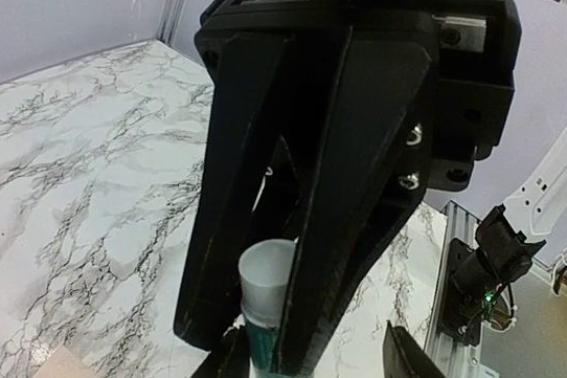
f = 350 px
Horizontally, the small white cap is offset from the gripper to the left.
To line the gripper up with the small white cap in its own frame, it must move 4 centimetres up.
